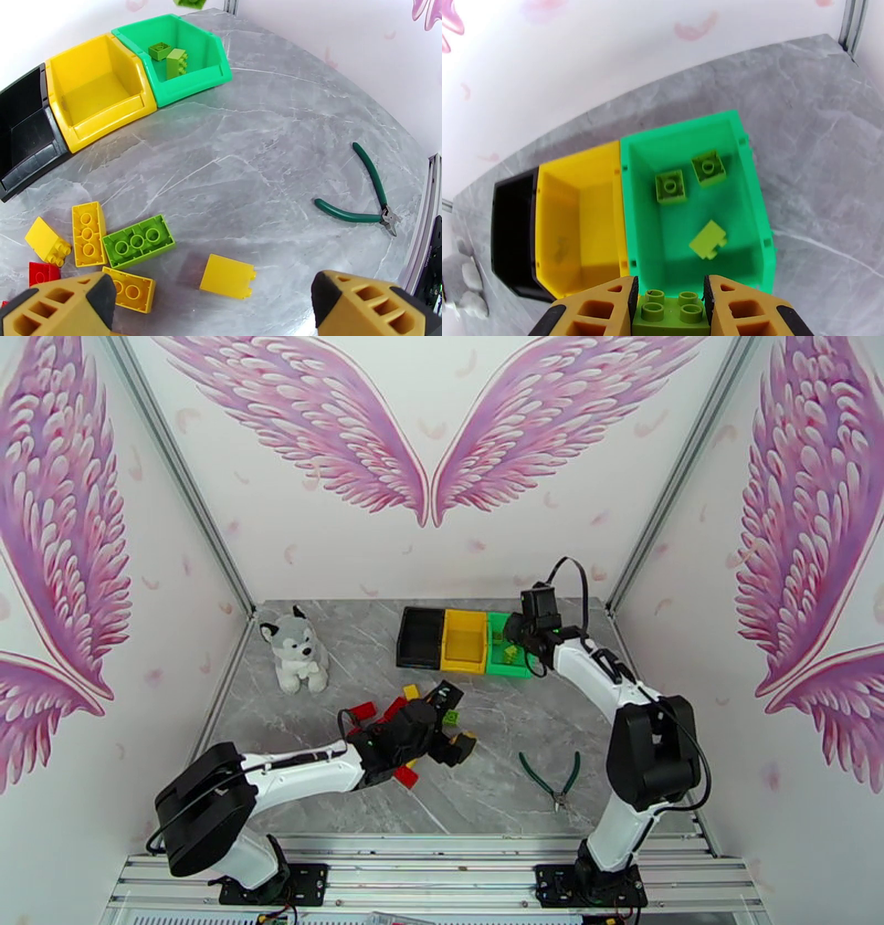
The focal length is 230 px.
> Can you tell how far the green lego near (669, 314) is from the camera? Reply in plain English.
About 70 mm.
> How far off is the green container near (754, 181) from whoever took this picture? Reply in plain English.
That's 182 mm.
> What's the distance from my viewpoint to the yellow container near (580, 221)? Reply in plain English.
It's about 303 mm away.
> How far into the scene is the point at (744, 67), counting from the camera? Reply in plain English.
I'd estimate 316 mm.
